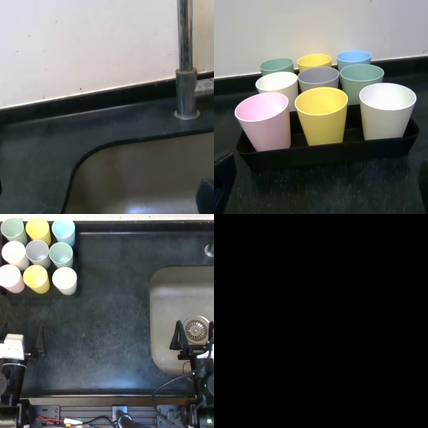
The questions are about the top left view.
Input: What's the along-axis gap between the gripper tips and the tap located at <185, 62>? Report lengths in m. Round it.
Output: 0.30
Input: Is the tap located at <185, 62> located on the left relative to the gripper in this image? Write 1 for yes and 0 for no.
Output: 0
